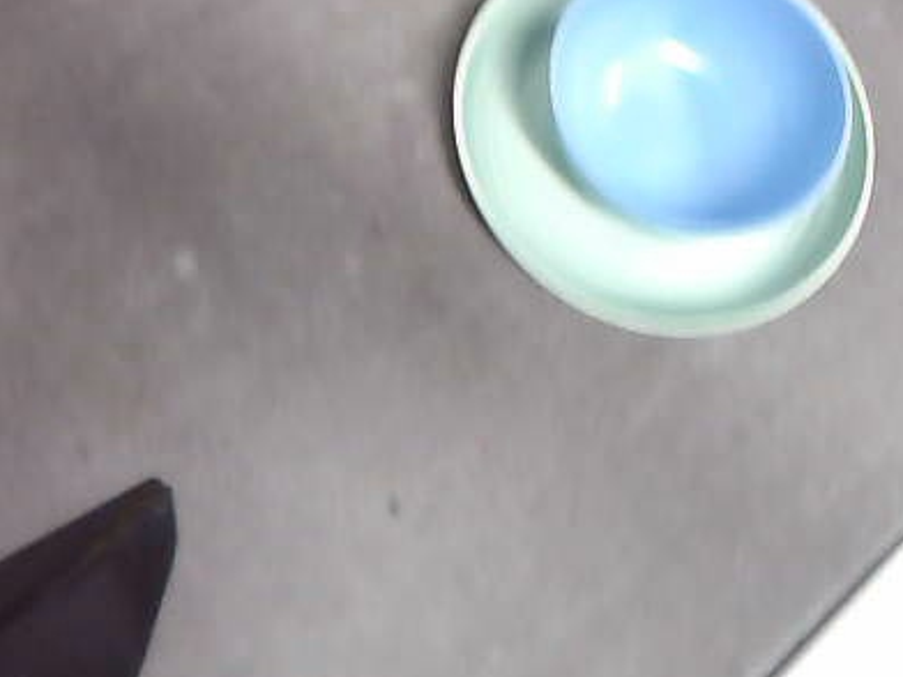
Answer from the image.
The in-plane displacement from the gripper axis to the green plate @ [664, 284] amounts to 4.4 centimeters right and 11.1 centimeters down.
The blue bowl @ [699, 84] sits 41.1 centimeters from the gripper's fingertips.
